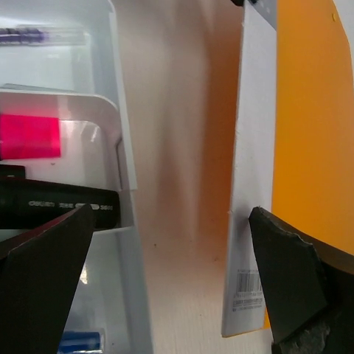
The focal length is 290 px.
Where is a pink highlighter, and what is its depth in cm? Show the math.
Pixel: (21, 136)
Edge pixels: (3, 114), (3, 158)
Apparent size = 158 - 114 = 44 px
True size ≈ 2.5 cm
Distance = focal length · true size / apparent size = 290 · 2.5 / 44 = 16.5 cm
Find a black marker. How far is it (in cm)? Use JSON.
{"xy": [58, 208], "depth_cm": 15.8}
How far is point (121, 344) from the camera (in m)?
0.178
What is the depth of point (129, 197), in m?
0.165
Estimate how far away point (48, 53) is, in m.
0.197
